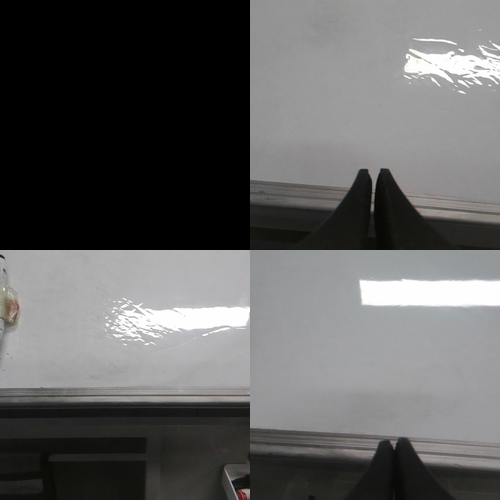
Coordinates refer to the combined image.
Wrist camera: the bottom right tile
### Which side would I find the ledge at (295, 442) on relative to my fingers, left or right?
Left

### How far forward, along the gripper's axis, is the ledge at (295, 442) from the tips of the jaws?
About 8.4 cm

